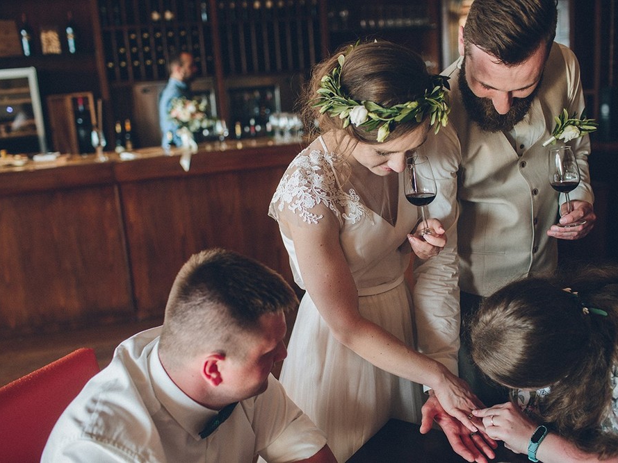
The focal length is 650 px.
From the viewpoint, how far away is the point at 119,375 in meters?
1.27

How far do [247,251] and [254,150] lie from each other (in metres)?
0.73

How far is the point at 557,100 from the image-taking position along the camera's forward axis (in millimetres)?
2004

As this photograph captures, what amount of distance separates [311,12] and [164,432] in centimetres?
577

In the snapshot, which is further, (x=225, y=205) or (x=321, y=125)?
(x=225, y=205)

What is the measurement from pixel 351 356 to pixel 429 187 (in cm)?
50

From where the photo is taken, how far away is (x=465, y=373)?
2.03 meters

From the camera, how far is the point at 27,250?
4.29 meters

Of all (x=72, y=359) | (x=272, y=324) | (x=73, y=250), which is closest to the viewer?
(x=272, y=324)

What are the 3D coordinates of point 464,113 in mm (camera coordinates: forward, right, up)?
(1913, 460, 351)

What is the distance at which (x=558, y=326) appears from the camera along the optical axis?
143cm

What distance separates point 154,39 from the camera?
247 inches

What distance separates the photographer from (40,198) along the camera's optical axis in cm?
424

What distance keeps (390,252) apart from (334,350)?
12.3 inches

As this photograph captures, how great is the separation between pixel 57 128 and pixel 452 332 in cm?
543

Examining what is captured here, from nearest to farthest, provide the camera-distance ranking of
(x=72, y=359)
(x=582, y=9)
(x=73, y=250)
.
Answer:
1. (x=72, y=359)
2. (x=73, y=250)
3. (x=582, y=9)

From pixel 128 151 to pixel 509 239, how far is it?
11.6 feet

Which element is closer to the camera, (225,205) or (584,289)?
(584,289)

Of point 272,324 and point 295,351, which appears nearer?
point 272,324

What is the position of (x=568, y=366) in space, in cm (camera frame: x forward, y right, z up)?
(145, 58, -31)

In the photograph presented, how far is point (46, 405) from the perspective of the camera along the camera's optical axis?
4.93 ft

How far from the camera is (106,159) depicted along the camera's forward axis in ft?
14.8

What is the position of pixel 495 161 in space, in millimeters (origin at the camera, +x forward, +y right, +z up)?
(1921, 558, 210)
